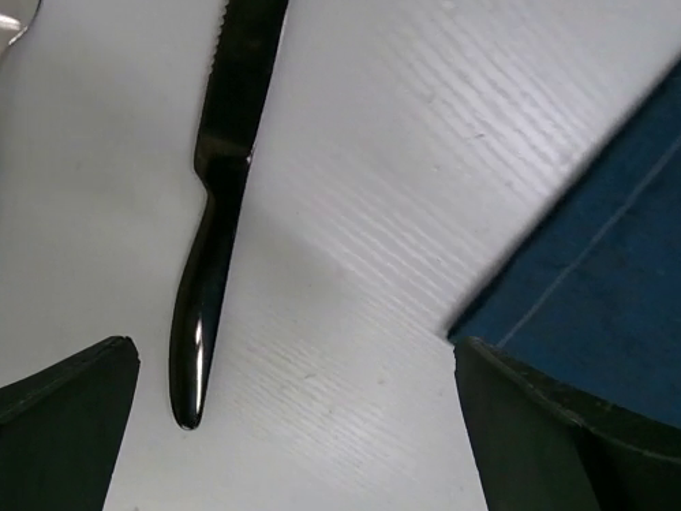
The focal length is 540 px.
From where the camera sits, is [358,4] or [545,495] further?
[358,4]

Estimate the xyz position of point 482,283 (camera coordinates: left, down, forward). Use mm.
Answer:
(-54, 11, 207)

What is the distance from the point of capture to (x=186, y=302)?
0.632 feet

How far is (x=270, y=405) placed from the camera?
8.37 inches

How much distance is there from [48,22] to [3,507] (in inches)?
5.80

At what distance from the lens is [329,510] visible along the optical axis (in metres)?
0.230

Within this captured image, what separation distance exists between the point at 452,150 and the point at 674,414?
0.505 ft

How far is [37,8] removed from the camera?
16.6cm

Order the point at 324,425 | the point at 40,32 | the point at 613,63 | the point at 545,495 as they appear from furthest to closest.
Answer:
the point at 324,425
the point at 613,63
the point at 40,32
the point at 545,495

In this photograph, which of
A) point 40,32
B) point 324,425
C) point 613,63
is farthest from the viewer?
point 324,425

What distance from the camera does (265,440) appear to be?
217 millimetres

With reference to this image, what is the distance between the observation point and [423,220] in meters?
0.198

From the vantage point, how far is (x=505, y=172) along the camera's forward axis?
0.642 feet

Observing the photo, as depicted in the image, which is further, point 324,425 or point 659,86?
point 324,425

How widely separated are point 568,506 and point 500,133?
0.137 meters

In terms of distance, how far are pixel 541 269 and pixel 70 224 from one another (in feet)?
0.568

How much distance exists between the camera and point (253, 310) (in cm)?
20.1

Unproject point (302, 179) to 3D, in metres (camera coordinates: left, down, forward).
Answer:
(0.014, -0.026, 0.189)

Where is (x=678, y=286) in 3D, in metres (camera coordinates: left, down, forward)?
(-0.133, 0.012, 0.214)

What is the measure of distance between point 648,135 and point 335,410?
0.155m

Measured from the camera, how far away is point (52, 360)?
197 millimetres

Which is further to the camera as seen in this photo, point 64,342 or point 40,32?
point 64,342
